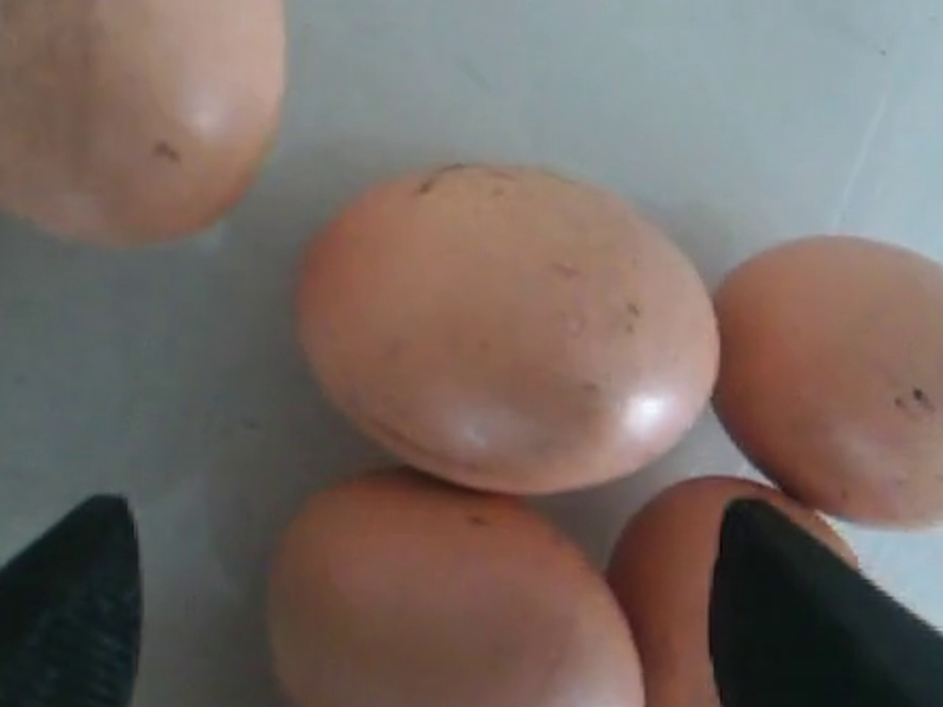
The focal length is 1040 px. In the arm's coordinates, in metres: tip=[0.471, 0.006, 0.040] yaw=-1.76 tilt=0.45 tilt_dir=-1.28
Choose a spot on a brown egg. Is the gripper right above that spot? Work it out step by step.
Brown egg: at (457, 663)
Spot straight below the gripper: (425, 555)
Error right in the image ~ 0.002 m
Error up in the image ~ -0.011 m
Image right, in the arm's axes = (cos(yaw), sin(yaw)) = (cos(-1.76), sin(-1.76)) = (-0.188, -0.982)
Image up, in the arm's axes = (-sin(yaw), cos(yaw)) = (0.982, -0.188)
Move = error right * image right + error up * image up = 0.002 * (-0.188, -0.982) + (-0.011) * (0.982, -0.188) = (-0.011, 0.000) m
Target = tip + move = (0.471, 0.006) + (-0.011, 0.000) = (0.460, 0.006) m
Length of the move = sqrt((-0.011)**2 + 0.000**2) = 0.011 m
Lined up (within 0.02 m)? 0.011 < 0.02, so yes
